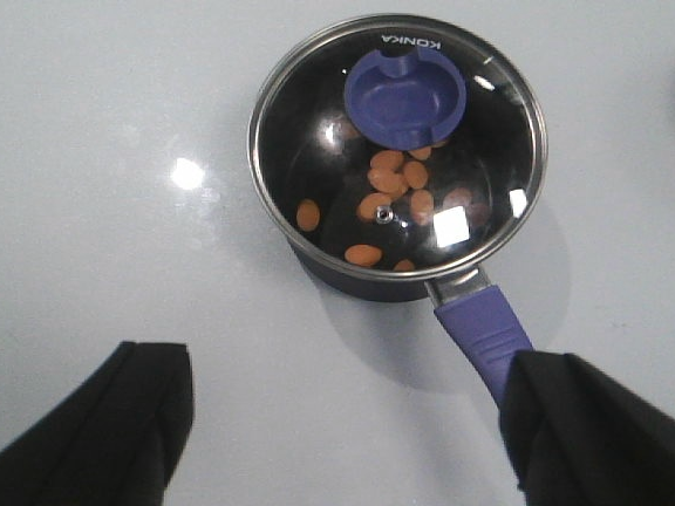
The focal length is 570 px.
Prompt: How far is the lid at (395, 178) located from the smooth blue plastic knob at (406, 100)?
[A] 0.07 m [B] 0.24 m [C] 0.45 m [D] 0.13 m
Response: [A]

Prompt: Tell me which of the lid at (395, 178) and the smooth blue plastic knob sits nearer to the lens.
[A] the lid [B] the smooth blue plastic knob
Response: [B]

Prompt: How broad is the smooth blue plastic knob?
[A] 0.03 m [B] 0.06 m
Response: [B]

